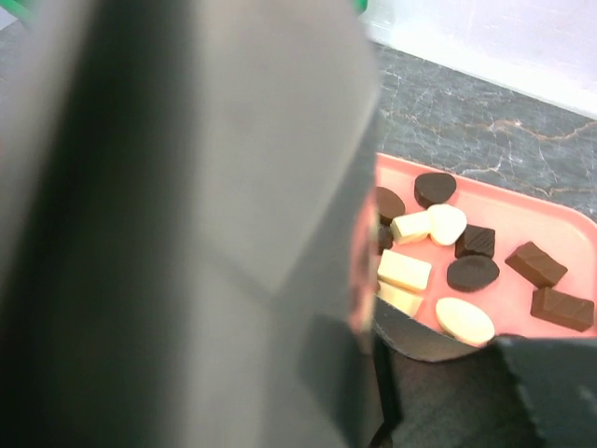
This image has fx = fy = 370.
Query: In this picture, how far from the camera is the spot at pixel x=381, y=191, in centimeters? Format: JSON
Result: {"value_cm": 30.2}
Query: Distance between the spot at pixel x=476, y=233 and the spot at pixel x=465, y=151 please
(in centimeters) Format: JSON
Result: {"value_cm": 10.0}
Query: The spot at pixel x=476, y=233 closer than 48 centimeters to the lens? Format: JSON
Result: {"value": true}
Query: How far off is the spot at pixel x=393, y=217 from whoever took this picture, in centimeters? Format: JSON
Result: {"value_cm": 28.7}
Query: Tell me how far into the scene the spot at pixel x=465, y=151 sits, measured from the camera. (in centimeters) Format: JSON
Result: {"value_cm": 34.2}
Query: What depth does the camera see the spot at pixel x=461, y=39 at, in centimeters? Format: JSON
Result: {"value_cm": 39.6}
